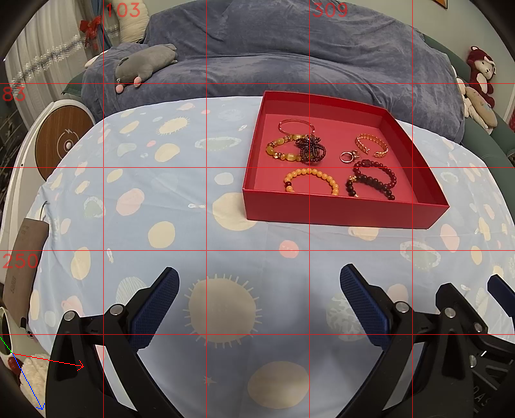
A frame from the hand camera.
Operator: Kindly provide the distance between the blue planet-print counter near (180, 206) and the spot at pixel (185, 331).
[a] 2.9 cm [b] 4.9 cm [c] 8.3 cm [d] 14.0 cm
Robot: d
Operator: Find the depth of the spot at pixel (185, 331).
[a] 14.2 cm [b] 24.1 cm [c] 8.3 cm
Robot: a
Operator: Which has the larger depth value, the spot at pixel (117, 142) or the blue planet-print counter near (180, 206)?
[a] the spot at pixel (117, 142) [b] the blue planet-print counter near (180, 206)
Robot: a
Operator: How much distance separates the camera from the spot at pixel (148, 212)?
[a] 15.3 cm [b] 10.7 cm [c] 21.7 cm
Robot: c
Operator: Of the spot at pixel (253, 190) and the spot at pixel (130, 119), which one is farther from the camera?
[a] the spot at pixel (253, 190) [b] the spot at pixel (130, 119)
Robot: b
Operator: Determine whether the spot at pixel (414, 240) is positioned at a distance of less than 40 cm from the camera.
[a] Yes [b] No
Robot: a
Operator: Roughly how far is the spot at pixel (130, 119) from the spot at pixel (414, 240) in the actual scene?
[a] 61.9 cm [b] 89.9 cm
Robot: a
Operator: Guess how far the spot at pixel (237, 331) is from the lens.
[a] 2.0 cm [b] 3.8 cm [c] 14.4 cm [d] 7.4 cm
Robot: c
